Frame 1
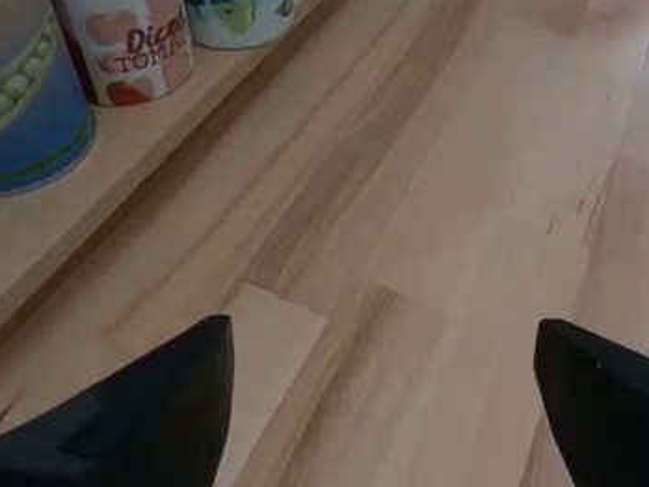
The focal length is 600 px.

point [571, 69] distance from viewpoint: 38.0 centimetres
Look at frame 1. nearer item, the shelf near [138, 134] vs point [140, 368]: Point [140, 368]
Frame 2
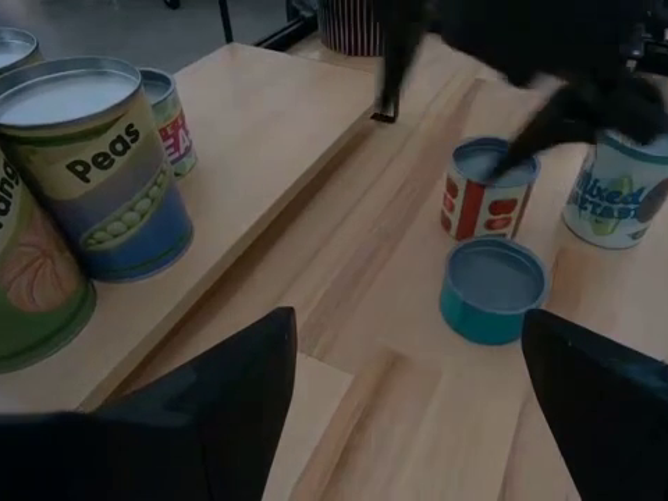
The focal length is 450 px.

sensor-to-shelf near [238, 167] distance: 34.9 centimetres
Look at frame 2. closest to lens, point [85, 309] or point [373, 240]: Point [85, 309]
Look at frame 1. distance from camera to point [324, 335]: 26.0 centimetres
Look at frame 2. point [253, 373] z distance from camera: 7.7 centimetres
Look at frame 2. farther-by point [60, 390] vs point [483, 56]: 4.4 centimetres
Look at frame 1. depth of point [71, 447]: 6.1 centimetres
